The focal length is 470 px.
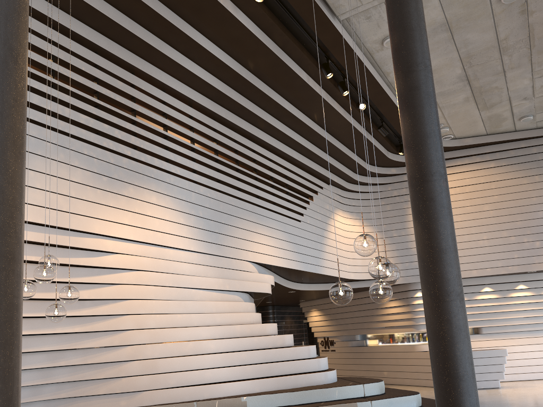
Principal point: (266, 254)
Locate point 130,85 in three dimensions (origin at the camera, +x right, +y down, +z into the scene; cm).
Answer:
(-182, -227, 626)

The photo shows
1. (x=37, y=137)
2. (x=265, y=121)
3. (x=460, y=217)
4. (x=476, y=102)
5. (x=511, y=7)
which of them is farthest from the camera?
(x=460, y=217)

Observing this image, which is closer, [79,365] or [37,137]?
[37,137]

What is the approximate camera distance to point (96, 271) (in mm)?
5349

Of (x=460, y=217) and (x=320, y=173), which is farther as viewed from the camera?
(x=460, y=217)

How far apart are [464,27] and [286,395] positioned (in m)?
6.20

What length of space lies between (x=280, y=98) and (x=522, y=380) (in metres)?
9.66

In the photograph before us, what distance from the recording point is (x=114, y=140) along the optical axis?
583 centimetres

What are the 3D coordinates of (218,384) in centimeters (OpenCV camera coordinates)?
(-59, 161, 578)

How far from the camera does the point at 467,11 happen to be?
273 inches

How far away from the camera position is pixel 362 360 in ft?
47.0

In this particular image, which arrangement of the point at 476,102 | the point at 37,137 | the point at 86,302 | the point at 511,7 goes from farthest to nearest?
the point at 476,102 → the point at 511,7 → the point at 86,302 → the point at 37,137

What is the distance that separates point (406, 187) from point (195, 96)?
23.5ft

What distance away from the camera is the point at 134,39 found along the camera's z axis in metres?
5.90

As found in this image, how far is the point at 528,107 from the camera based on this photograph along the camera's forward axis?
403 inches

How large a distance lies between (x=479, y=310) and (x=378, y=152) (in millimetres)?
4986

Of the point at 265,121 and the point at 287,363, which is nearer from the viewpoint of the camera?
the point at 287,363

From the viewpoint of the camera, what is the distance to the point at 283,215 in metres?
9.38

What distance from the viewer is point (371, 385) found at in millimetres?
6200

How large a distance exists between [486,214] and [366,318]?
14.6ft

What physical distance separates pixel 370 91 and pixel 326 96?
2.84 feet

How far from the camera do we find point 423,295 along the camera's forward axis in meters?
4.46

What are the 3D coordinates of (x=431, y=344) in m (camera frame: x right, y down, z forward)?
(1.54, 0.84, 4.35)
